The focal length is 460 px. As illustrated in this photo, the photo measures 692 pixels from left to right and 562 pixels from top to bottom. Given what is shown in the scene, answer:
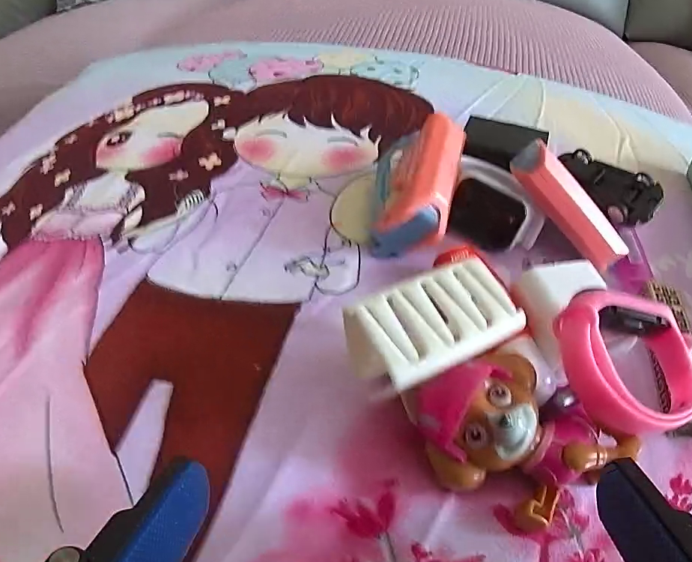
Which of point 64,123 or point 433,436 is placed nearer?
point 433,436

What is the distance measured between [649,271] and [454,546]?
0.186 meters

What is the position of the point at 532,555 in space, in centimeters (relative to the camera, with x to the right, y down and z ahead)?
(6.2, 9.3, 12.7)

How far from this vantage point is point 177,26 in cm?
47.2

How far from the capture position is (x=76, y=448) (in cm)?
14.6

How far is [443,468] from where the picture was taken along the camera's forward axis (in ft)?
0.440

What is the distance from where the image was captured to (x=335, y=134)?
0.926ft

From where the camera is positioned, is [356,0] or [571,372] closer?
[571,372]

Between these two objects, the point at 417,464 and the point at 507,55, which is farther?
the point at 507,55

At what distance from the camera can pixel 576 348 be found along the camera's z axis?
0.132 metres

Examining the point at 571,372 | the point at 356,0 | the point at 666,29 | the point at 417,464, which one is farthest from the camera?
the point at 666,29

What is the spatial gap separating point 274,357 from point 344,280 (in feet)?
0.165

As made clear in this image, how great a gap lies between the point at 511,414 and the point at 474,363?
20 mm

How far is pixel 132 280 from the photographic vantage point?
202mm

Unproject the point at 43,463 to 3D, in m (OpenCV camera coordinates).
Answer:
(-0.120, 0.065, 0.140)

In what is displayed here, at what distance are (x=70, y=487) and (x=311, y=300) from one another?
12.7 centimetres

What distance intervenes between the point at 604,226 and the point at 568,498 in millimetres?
125

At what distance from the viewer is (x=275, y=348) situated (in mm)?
183

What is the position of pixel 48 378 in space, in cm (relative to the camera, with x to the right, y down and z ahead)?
(-12.9, 3.7, 16.4)

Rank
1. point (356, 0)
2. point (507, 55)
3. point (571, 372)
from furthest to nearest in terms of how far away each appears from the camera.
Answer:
point (356, 0) → point (507, 55) → point (571, 372)

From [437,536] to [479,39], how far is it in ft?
1.674

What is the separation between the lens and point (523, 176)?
0.190 m

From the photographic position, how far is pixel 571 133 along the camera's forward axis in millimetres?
316
